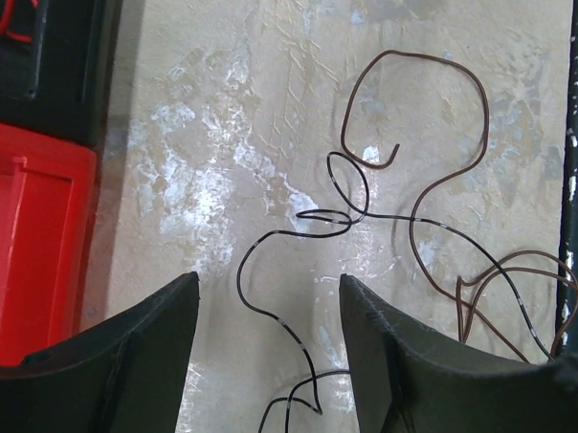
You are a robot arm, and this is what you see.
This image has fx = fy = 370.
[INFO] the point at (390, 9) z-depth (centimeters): 21
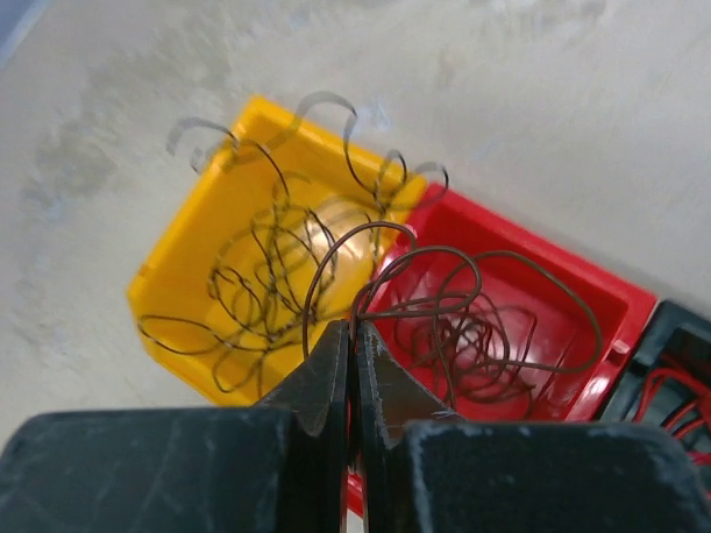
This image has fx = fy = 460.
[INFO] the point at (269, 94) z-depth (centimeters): 36
